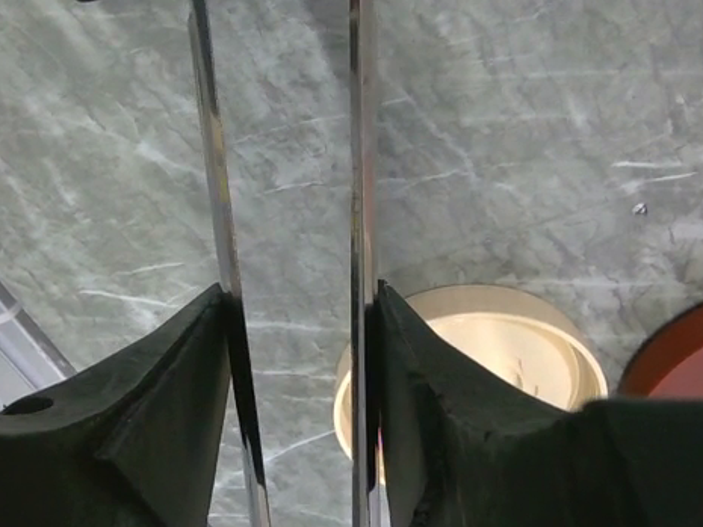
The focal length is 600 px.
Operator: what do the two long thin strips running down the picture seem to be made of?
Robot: they look like they're made of shiny metal.
Operator: How far are the spot at (334, 499) and the grey marbled table near (554, 91) from each other?
Robot: ~241 mm
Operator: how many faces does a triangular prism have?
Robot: five faces
Operator: Estimate the true distance between the spot at (147, 50) and the spot at (86, 231).
Robot: ~81 mm
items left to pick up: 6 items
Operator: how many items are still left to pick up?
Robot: 6 items
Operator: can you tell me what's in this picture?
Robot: a gripper with two thin shiny strips and dark fingers is over a grey marbled surface, with a round cream container and part of a reddish round object nearby.
Operator: please estimate depth for the grey marbled table near (554, 91)
Robot: ~203 mm
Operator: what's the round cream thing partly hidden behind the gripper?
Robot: it looks like a shallow cream container or bowl.
